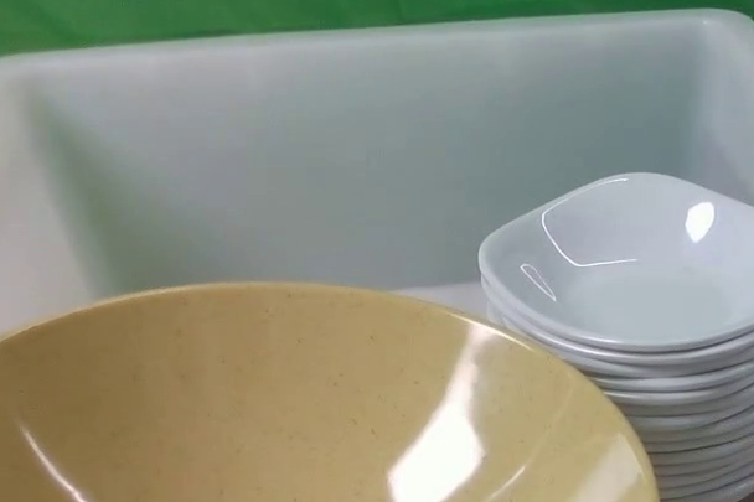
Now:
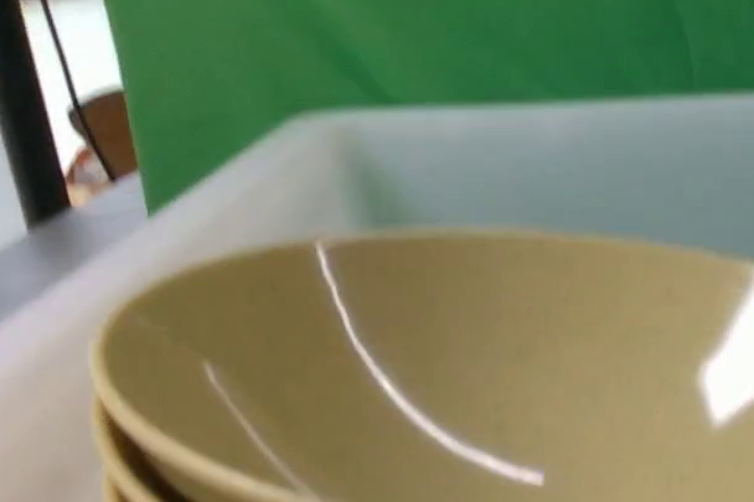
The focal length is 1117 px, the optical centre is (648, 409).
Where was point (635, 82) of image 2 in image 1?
[333, 13]
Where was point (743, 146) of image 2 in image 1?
[450, 91]
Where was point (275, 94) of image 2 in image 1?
out of view
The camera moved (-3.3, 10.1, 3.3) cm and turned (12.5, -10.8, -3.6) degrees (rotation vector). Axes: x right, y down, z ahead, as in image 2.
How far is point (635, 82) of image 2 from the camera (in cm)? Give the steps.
Match in image 1: (333, 13)
Lens distortion: small
Corrected for the turn = (333, 13) rotated by (-12.5, 10.8, 3.6) degrees = (578, 269)
Shift in y = 269 - 82 = 187 px
Pixels from centre = 269 - 409 = -140 px
Depth = (focal length * move down - pixels from centre * move ahead) / shift = (1117 * 10.1 - (-140) * 3.3) / 187 = (11281.7 - (-462)) / 187 = 11743.7 / 187 = 62.8 cm
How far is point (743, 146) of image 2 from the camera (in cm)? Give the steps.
Match in image 1: (450, 91)
Lens distortion: small
Corrected for the turn = (450, 91) rotated by (-12.5, 10.8, 3.6) degrees = (678, 341)
Shift in y = 341 - 146 = 195 px
Pixels from centre = 341 - 409 = -68 px
Depth = (focal length * move down - pixels from centre * move ahead) / shift = (1117 * 10.1 - (-68) * 3.3) / 195 = (11281.7 - (-224.4)) / 195 = 11506.1 / 195 = 59.0 cm
